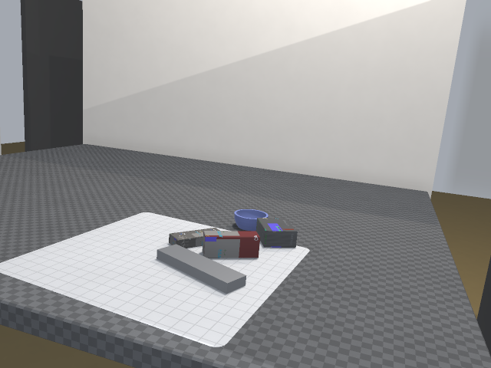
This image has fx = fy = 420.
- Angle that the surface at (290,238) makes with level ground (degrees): 90
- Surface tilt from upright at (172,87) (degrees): 0
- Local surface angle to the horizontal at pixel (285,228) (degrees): 2
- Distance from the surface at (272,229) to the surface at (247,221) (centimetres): 7.4
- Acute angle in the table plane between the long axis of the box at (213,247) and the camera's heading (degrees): 78
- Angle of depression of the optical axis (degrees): 12
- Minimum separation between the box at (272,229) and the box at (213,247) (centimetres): 2.6
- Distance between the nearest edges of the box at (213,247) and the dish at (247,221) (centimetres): 8.9
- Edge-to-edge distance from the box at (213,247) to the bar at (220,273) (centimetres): 1.8
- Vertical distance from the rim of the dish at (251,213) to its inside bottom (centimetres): 2.0
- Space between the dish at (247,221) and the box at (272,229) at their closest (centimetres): 0.4
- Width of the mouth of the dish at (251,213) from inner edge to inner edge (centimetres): 5.4
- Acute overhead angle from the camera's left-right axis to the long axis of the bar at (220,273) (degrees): 41
